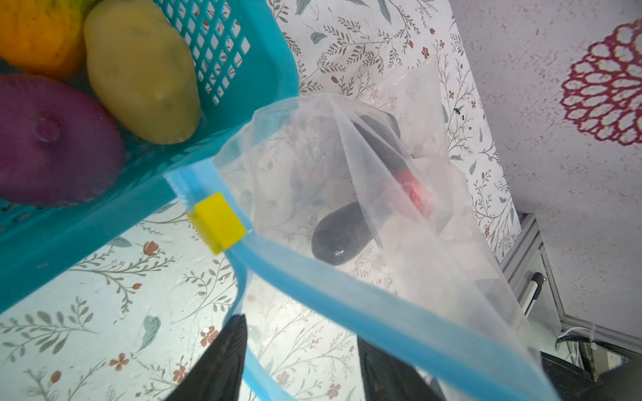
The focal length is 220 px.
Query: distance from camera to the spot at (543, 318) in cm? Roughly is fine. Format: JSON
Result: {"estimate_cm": 50}
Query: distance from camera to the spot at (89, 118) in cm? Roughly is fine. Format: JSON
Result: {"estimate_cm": 14}
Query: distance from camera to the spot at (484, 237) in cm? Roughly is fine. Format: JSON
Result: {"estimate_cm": 41}
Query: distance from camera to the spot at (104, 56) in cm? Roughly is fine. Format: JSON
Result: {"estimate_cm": 14}
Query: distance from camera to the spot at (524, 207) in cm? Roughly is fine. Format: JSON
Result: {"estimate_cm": 49}
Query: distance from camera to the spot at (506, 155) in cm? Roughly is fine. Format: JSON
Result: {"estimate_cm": 47}
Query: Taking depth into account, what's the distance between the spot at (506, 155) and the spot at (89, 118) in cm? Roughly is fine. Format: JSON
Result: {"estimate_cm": 65}
